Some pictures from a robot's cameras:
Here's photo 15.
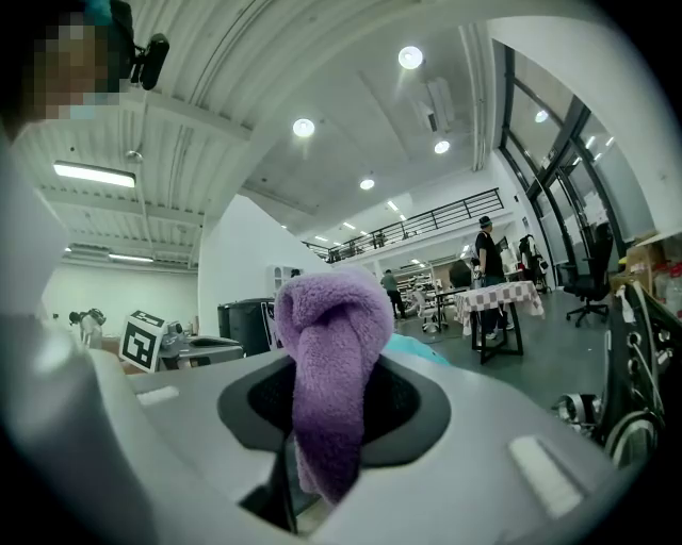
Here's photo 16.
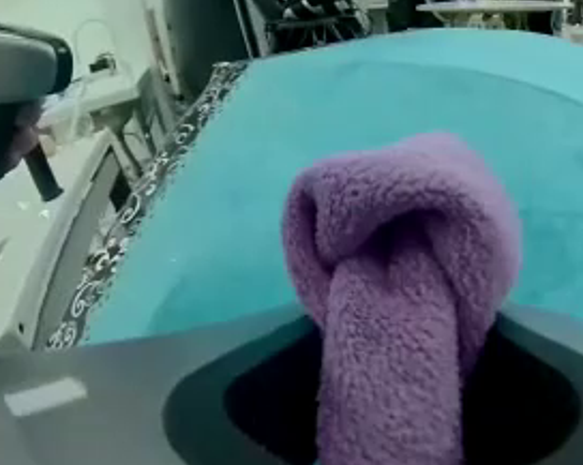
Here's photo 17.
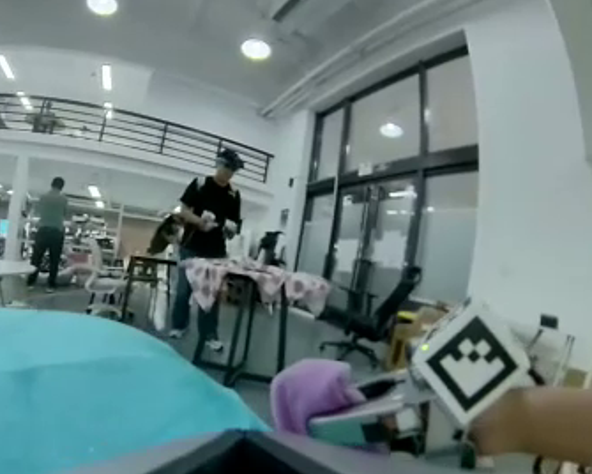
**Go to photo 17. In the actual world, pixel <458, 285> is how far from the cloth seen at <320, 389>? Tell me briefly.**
Estimated: 3.72 m.

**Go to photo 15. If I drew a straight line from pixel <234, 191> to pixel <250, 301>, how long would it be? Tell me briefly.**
~1.43 m

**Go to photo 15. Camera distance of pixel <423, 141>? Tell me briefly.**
4.56 m, roughly.

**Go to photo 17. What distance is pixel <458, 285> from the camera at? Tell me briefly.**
The depth is 3.29 m.

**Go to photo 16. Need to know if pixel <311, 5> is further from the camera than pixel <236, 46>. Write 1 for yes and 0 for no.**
0

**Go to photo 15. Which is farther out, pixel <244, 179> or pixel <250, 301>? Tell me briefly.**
That would be pixel <250, 301>.

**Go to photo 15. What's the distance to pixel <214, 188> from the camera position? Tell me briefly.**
1.73 m, roughly.

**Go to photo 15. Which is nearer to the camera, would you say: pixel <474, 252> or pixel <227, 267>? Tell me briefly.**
Pixel <474, 252> is closer to the camera.

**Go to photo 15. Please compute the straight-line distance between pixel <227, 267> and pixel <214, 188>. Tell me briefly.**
roughly 1.57 m

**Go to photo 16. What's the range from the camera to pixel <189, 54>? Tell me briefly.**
Looks like 1.58 m.

